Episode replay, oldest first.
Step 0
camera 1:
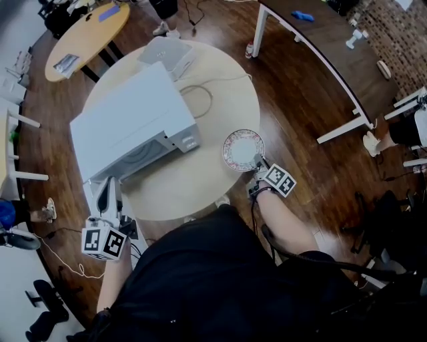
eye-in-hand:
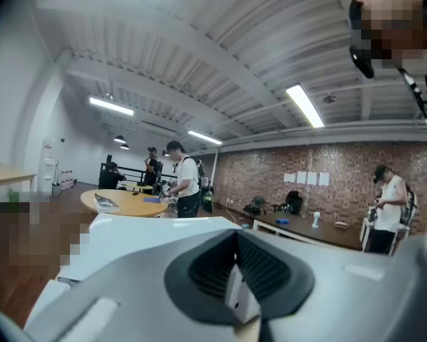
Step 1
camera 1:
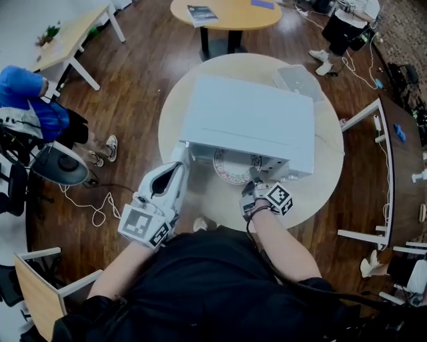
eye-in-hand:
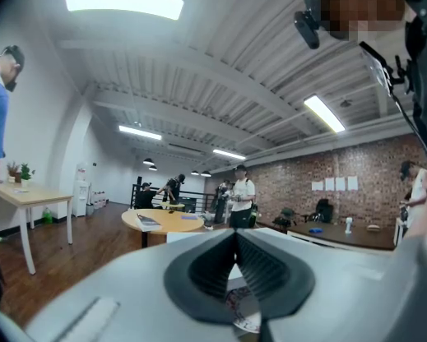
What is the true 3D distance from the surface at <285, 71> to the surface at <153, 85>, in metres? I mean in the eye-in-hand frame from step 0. I'd say 2.5 meters.
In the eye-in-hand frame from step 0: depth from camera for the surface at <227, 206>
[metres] That's 4.4 meters.
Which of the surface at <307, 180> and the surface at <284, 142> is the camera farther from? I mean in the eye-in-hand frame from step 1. The surface at <284, 142> is farther.
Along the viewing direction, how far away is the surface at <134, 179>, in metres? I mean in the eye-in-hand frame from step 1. I'd estimate 4.7 meters.
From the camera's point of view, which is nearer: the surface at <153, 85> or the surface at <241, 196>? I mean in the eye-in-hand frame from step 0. The surface at <153, 85>.
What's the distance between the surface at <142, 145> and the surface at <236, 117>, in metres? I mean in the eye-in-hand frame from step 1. About 3.8 meters.
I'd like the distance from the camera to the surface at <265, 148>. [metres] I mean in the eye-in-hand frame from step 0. About 3.6 meters from the camera.
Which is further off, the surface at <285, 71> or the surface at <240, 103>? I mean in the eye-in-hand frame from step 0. The surface at <240, 103> lies farther out.
